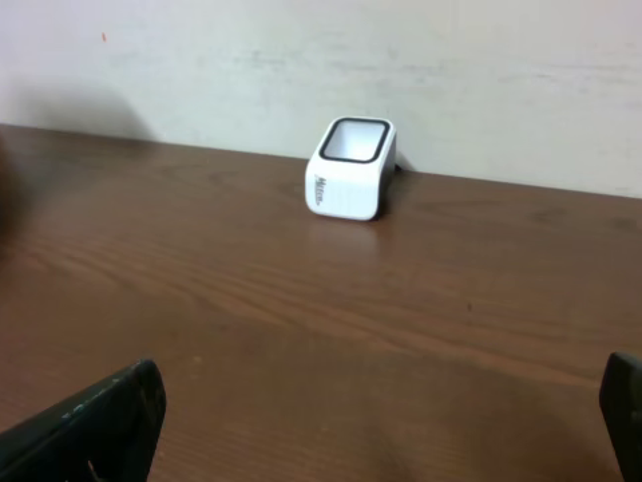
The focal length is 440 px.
Q: Along the direction of approach, how far does the white scanner @ (x=351, y=162) lie ahead of the tips? No need to be exact.
A: 40 centimeters
Q: Where is the white scanner @ (x=351, y=162) left-right relative to the gripper fingers, and how far? No need to be exact.
A: 3 centimeters to the left
